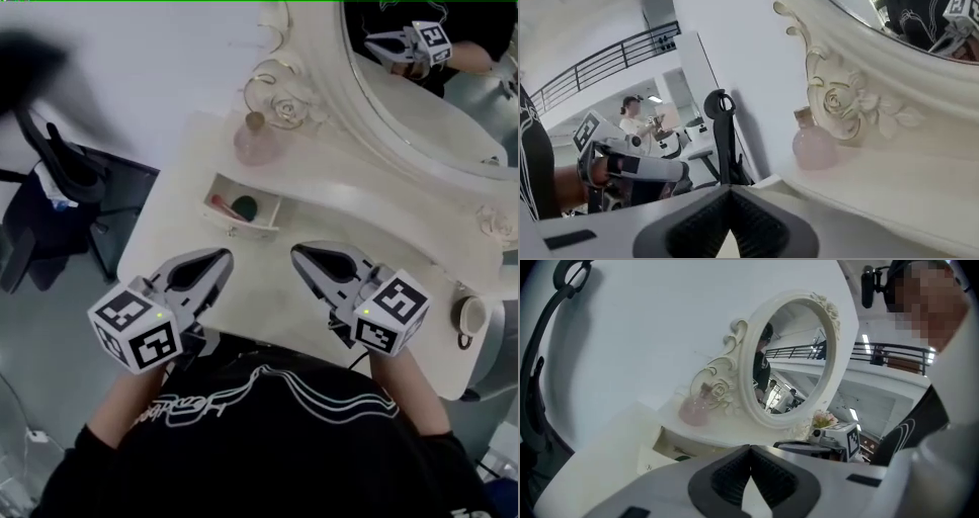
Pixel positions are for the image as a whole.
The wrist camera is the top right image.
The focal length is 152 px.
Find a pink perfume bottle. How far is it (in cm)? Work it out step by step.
Pixel: (815, 143)
Endpoints: (792, 145), (830, 133)
Span in the image = √((830 - 792)² + (145 - 133)²) = 40 px
True span ≈ 6.8 cm
Distance = focal length · true span / span in the image = 152 · 6.8 / 40 = 25.8 cm
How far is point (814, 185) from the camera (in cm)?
19.8
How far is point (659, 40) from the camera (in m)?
3.52
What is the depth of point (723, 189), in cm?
10.0
